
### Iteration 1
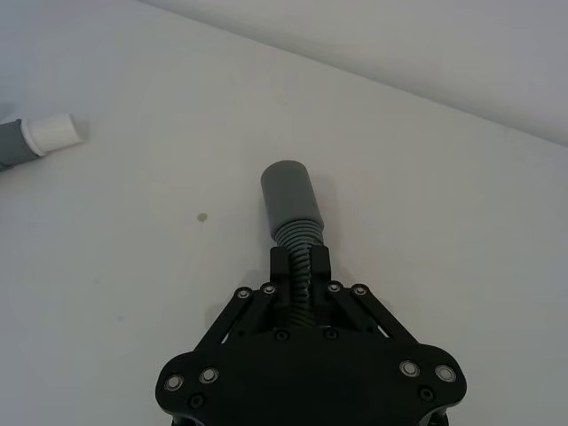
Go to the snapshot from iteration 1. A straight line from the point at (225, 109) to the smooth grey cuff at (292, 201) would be 9.5 centimetres long.

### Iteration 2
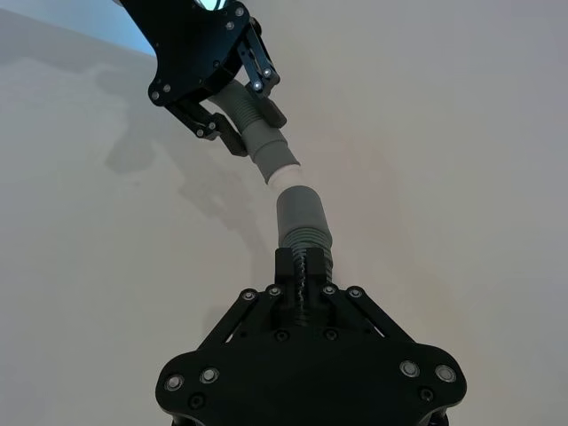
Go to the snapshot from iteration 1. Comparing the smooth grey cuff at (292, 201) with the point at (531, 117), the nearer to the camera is the smooth grey cuff at (292, 201).
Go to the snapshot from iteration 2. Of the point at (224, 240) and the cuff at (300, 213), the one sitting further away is the point at (224, 240).
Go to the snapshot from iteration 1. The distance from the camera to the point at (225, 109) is 23.4 centimetres.
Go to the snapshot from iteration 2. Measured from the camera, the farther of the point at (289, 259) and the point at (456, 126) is the point at (456, 126).
